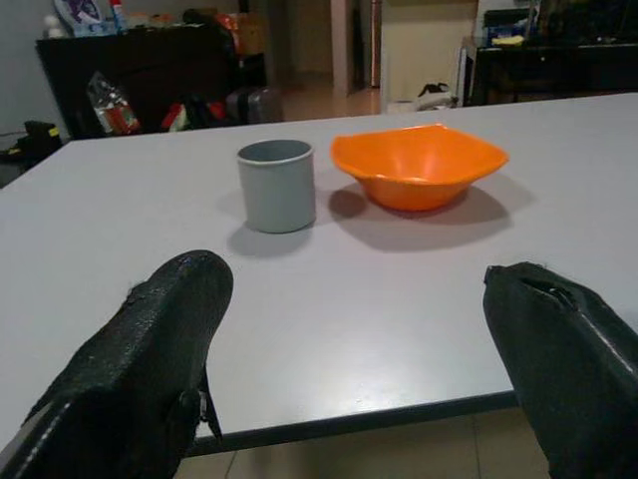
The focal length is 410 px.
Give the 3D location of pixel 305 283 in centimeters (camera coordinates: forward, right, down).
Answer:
(33.7, -1.4, 3.4)

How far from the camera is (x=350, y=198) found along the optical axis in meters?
0.468

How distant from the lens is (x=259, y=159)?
430 mm

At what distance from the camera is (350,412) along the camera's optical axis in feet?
0.753

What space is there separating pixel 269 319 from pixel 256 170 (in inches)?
5.52

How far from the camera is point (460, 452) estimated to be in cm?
84.6

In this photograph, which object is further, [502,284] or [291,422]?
[291,422]

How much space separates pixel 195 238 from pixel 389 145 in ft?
0.845

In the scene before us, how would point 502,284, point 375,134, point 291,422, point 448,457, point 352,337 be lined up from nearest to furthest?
1. point 502,284
2. point 291,422
3. point 352,337
4. point 375,134
5. point 448,457

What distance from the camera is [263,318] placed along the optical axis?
0.301 m

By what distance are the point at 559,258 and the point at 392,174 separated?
0.702 ft

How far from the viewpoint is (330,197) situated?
0.474 metres

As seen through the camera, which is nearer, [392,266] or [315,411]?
[315,411]

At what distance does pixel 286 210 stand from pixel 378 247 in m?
0.094

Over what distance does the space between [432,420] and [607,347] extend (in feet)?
0.608

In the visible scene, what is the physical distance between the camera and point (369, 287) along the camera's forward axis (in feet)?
1.079

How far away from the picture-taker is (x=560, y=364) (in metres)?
0.072

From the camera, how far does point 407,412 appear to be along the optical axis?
8.92 inches

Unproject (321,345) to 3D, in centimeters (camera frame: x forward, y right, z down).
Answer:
(27.5, -0.1, 6.9)

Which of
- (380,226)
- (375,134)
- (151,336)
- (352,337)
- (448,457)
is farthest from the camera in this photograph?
(448,457)

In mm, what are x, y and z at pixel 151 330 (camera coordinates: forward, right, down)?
(65, -27, 14)

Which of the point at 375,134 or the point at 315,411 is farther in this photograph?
the point at 375,134

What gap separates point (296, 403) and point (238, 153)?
257 millimetres
